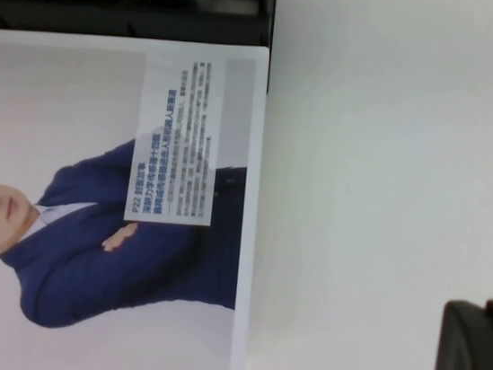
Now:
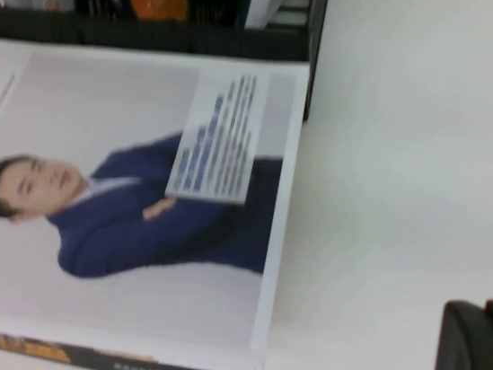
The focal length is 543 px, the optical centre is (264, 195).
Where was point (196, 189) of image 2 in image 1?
[157, 212]
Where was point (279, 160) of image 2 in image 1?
[243, 169]
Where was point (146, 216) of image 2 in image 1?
[108, 249]
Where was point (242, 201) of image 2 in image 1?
[208, 222]
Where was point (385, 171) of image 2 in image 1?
[354, 146]
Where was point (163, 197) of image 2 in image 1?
[123, 223]
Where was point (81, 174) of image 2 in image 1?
[29, 201]
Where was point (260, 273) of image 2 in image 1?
[232, 308]
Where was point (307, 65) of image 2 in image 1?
[266, 48]
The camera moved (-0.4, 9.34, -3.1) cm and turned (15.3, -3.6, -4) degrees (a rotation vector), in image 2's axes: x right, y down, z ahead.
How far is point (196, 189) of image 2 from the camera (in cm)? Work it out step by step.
In image 1: (157, 212)
Lens distortion: small
Without the rotation = (157, 212) rotated by (-15.3, 3.6, 4) degrees = (182, 354)
Disparity in y = 354 - 189 = 165 px
Pixels from centre = 354 - 195 = 159 px
Depth = (focal length * move down - pixels from centre * move ahead) / disparity = (543 * 9.34 - 159 * (-3.1)) / 165 = (5071.62 - (-492.9)) / 165 = 5564.52 / 165 = 33.7 cm
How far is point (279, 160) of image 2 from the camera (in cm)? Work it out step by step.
In image 1: (243, 169)
Lens distortion: small
Without the rotation = (243, 169) rotated by (-15.3, 3.6, 4) degrees = (274, 316)
Disparity in y = 316 - 160 = 156 px
Pixels from centre = 316 - 195 = 121 px
Depth = (focal length * move down - pixels from centre * move ahead) / disparity = (543 * 9.34 - 121 * (-3.1)) / 156 = (5071.62 - (-375.1)) / 156 = 5446.72 / 156 = 34.9 cm
